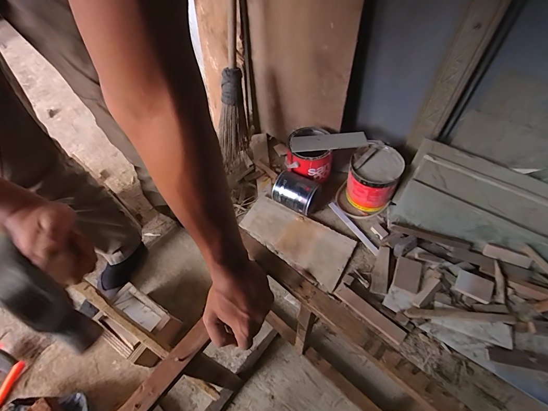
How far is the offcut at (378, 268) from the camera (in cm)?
82.5
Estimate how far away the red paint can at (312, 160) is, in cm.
98.8
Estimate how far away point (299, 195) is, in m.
0.89
